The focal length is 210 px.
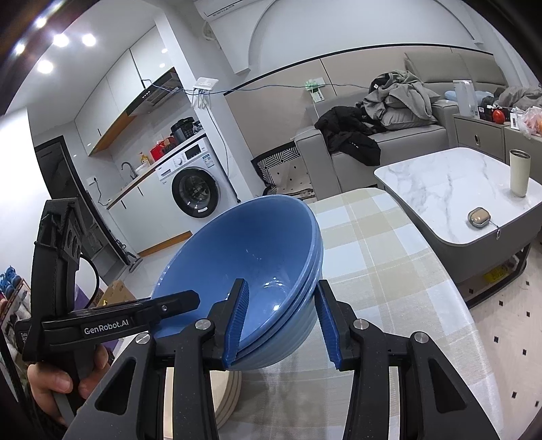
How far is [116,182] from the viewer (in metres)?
2.431

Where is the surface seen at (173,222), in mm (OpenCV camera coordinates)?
(-1241, -126, 2183)

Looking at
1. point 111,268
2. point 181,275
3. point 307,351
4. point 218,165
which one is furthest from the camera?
point 111,268

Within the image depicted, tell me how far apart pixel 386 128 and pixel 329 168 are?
665 mm

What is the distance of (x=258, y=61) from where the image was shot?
1.668 m

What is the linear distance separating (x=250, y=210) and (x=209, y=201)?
181.4cm

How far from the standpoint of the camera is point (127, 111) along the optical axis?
1.644m

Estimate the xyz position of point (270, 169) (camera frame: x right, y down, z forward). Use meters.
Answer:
(-0.118, -0.740, 2.325)

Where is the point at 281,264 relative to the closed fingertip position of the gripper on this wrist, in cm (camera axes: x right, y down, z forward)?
(0.0, -0.8, 5.7)

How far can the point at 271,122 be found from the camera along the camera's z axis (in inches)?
80.10

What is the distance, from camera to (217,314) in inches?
3.26

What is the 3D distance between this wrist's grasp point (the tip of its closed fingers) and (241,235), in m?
0.083

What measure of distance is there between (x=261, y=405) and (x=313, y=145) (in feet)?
4.836

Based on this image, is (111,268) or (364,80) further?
(111,268)

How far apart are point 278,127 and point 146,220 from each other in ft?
6.364

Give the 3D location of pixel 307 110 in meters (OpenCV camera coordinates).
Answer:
(0.277, -1.262, 1.847)

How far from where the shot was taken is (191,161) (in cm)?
170.5

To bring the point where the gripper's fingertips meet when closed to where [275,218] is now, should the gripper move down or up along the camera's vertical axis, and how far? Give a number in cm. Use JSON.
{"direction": "up", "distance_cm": 5.0}

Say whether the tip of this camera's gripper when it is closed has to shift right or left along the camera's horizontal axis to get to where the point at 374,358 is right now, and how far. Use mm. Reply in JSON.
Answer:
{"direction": "right", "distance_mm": 31}

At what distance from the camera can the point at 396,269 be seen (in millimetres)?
290

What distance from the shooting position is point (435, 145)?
3.893ft

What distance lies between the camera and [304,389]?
21.2 cm

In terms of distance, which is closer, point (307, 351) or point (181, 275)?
point (181, 275)

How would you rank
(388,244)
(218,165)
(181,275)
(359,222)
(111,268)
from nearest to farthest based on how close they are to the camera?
(181,275) → (388,244) → (359,222) → (218,165) → (111,268)

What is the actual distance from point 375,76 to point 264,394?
2551 millimetres

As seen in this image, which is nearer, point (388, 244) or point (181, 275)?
point (181, 275)

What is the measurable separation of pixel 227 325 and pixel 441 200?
68.7cm
